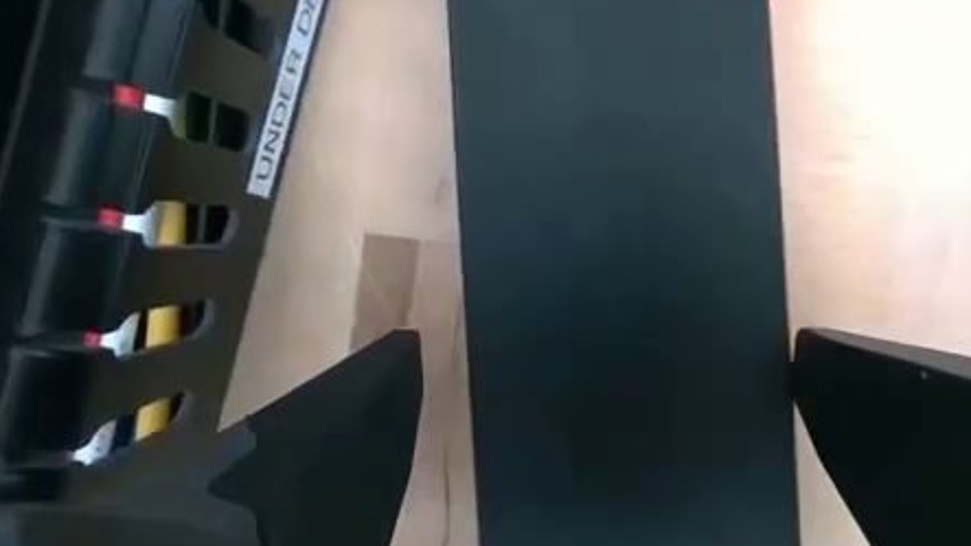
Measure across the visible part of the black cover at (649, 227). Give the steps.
Actual size ≈ 4.7 cm
Edge pixels: (464, 238), (779, 220)
Apparent size = sqrt((779 - 464)^2 + (238 - 220)^2) = 316 px
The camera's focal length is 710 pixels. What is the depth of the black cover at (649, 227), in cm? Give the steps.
Depth = focal length * actual size / apparent size = 710 * 4.7 / 316 = 10.6 cm
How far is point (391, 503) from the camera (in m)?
0.09
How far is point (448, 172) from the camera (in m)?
0.12
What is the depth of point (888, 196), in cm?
11.7
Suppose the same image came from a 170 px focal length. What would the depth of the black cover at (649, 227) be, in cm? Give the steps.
Depth = focal length * actual size / apparent size = 170 * 4.7 / 316 = 2.5 cm
